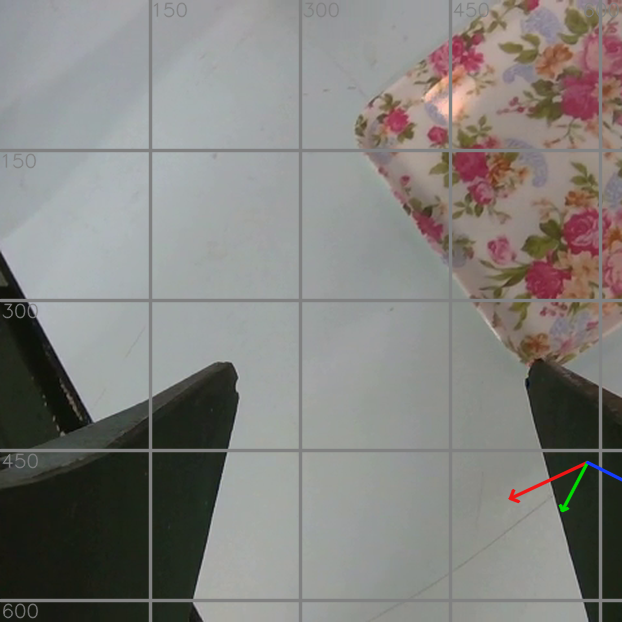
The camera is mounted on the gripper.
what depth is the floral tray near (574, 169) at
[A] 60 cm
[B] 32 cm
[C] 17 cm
[B] 32 cm
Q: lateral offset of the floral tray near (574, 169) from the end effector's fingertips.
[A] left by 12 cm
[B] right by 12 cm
[B] right by 12 cm
